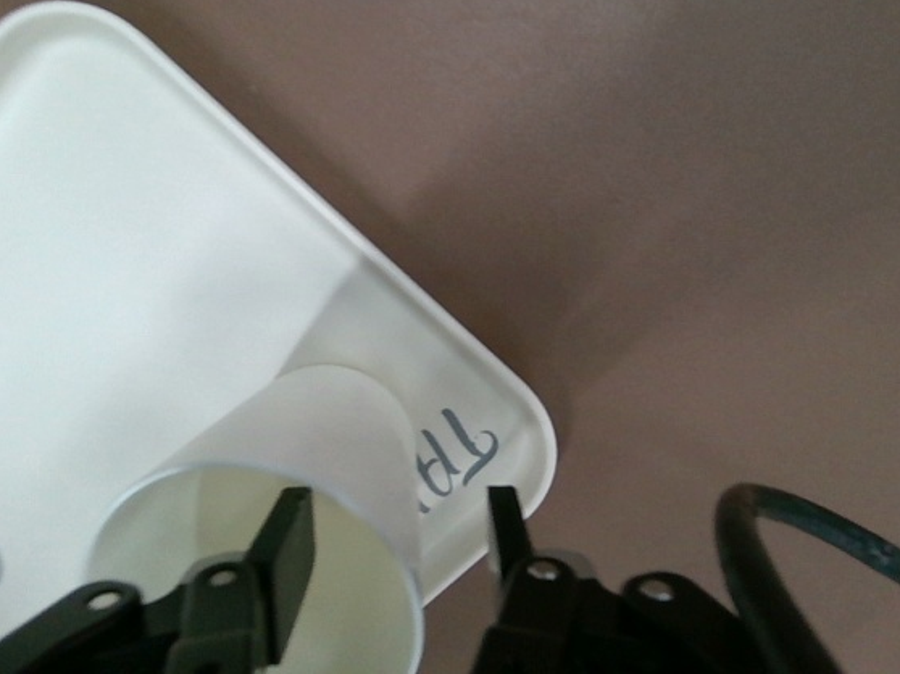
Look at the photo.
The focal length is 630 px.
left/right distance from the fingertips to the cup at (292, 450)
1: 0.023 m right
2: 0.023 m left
2
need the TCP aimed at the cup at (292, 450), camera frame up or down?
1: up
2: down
1
